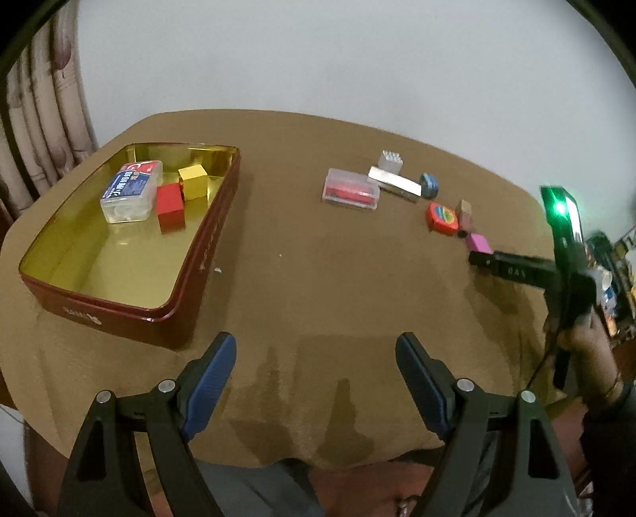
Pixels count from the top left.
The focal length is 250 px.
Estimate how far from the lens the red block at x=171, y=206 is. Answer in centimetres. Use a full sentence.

The camera sees the red block at x=171, y=206 at a depth of 23.0 cm.

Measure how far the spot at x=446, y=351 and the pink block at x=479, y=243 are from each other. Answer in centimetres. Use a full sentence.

The pink block at x=479, y=243 lies at a distance from the spot at x=446, y=351 of about 17.3 cm.

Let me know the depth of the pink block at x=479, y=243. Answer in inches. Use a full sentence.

The z-distance from the camera to the pink block at x=479, y=243 is 11.2 in.

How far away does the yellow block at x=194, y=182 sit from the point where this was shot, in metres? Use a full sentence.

The range from the camera to the yellow block at x=194, y=182 is 0.255 m.

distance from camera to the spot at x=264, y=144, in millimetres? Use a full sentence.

The spot at x=264, y=144 is at a depth of 379 mm.

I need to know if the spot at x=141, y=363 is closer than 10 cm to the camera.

no

